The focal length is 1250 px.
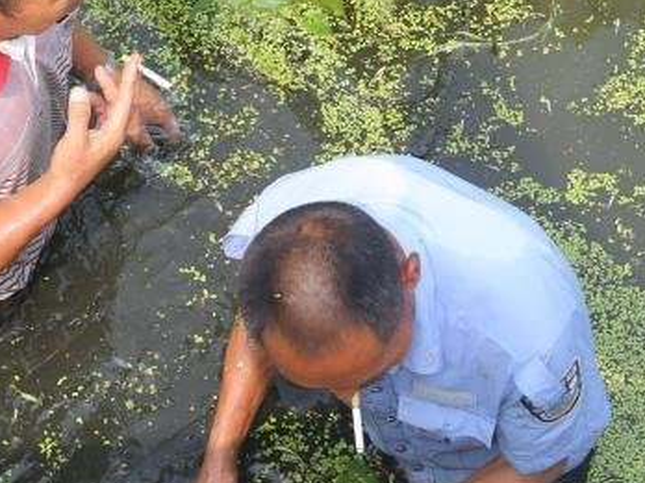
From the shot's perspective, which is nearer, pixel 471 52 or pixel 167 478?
pixel 167 478

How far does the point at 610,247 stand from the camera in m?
3.19

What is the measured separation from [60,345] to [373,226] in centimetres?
130

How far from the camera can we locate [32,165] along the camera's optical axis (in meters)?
2.46

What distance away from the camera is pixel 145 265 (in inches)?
120

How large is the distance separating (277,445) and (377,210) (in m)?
0.93

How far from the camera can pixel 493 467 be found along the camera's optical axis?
227 centimetres

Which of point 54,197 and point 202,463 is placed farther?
point 202,463

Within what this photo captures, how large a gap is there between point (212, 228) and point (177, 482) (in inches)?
26.4

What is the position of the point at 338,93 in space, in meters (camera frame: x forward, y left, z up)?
(3.33, -0.04, 0.39)

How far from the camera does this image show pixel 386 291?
1.81m

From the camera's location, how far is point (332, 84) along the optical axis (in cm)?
334

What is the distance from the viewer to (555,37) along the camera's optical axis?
11.5 ft

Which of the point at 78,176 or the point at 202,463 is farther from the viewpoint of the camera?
the point at 202,463

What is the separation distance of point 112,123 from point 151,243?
856 mm

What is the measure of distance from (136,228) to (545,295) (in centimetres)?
128

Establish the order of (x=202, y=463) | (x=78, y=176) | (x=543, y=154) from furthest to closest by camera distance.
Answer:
(x=543, y=154) > (x=202, y=463) > (x=78, y=176)

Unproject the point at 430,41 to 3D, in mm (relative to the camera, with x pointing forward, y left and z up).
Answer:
(3446, -281, 533)

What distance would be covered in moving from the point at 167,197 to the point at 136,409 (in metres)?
0.58

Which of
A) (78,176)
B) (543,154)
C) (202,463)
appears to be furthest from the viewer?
(543,154)

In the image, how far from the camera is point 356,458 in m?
2.82

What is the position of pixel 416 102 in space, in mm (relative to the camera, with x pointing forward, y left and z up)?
(3353, -237, 361)

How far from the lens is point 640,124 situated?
3.38m
